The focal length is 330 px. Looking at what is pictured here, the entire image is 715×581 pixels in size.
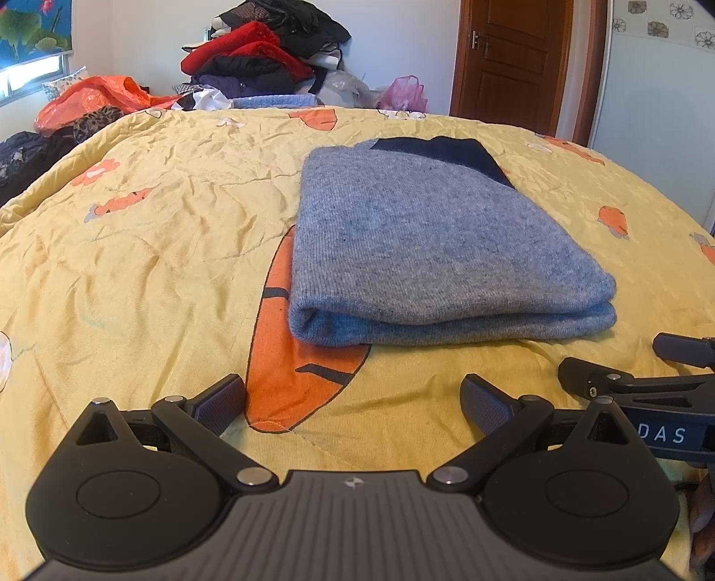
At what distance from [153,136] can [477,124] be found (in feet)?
2.161

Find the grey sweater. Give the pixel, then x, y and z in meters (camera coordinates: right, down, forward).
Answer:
(428, 250), at (0.046, -0.028, 0.198)

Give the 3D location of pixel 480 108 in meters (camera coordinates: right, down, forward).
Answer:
(0.911, -1.341, 1.981)

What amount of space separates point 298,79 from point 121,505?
1947 millimetres

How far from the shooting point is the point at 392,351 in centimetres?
16.6

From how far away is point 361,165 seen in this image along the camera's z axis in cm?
25.3

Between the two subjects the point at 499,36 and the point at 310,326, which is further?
the point at 499,36

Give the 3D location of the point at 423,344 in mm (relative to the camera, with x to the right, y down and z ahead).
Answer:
(36, 24, 165)

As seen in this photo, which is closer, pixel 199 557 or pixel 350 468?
pixel 199 557

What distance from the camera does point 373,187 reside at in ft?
0.740

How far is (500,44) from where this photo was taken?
1.642 meters

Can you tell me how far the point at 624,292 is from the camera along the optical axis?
209 mm

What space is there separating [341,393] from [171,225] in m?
0.209

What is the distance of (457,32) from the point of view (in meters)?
1.665

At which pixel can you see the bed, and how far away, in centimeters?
[134, 268], 20.4 centimeters

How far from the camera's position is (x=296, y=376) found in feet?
0.501

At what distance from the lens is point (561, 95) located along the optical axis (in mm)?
1824

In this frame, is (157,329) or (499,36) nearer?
(157,329)

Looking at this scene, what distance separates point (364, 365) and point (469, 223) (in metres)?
0.119
